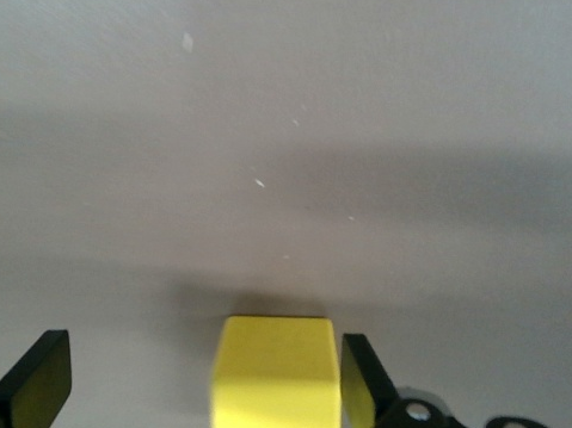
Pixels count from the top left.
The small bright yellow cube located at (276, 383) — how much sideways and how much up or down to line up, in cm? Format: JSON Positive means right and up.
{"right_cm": 2.4, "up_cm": -1.6}
